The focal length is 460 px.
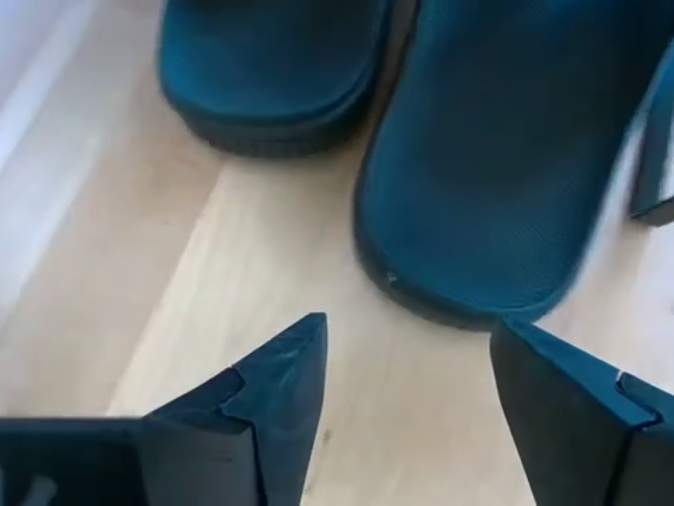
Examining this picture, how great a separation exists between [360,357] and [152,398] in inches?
2.86

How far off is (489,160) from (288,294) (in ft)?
0.294

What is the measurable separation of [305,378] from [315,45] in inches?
4.81

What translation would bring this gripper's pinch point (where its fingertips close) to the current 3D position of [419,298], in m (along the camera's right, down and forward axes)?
(0.011, -0.004, 0.051)

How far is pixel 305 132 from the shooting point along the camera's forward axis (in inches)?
6.18

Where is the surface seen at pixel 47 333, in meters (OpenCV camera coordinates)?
(-0.103, 0.029, 0.168)

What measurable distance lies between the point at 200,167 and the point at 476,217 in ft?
0.351

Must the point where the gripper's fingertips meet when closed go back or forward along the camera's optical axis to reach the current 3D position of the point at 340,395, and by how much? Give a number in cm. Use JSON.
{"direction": "forward", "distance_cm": 4.7}

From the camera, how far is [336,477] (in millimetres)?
149

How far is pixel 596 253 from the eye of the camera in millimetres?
162

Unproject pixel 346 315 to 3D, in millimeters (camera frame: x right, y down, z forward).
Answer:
(4, 22, 162)

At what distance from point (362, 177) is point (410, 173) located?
18 mm

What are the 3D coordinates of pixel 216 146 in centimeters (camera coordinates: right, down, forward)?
(-4.6, -4.1, 18.1)

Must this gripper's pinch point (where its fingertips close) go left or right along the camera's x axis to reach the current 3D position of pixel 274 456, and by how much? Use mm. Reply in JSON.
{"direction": "left", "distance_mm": 27}

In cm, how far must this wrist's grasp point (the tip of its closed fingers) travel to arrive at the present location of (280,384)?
4.7

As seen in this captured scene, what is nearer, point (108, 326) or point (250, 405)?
point (250, 405)

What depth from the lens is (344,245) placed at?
0.555ft

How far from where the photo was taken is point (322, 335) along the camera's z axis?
95mm

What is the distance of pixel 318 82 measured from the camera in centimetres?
15.6

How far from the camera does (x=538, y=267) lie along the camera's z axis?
157mm

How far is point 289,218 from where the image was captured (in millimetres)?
173

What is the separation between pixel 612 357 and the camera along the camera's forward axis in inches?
5.99

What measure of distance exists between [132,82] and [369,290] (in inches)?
5.11

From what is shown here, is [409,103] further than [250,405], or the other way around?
[409,103]

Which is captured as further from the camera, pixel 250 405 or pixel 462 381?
pixel 462 381
